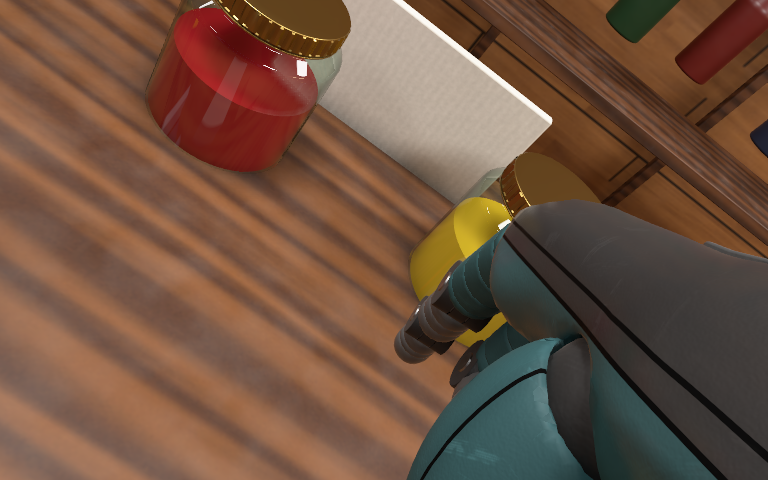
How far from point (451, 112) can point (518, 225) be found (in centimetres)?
64.7

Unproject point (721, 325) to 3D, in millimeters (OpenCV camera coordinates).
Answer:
(37, 9, 67)

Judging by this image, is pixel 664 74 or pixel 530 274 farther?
pixel 664 74

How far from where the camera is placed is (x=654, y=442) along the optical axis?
0.065 metres

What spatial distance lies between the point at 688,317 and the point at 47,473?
425 millimetres

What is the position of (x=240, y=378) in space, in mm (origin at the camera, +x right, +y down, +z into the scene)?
(-116, 112, 503)

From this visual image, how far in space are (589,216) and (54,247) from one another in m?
0.471

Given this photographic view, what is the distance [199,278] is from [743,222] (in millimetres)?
1280

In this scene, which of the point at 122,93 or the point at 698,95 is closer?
the point at 122,93

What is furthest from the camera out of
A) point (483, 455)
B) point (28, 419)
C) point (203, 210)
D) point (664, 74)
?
point (664, 74)

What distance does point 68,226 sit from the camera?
50.1 centimetres

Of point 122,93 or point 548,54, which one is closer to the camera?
point 122,93

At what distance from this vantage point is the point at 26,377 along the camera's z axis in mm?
416

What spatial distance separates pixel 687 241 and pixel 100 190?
53.1cm

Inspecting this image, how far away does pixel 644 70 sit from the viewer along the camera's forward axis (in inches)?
79.59

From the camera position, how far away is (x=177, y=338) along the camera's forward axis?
1.621ft

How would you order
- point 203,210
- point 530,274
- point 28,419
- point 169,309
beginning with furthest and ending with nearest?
point 203,210 → point 169,309 → point 28,419 → point 530,274

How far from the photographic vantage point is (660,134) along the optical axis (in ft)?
4.480

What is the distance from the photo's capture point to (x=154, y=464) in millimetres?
428

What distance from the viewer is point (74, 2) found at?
664 millimetres

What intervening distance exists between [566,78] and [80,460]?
117.4 centimetres

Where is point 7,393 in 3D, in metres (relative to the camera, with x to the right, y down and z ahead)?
(-0.245, 0.100, 0.404)

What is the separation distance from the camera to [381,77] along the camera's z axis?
757 millimetres
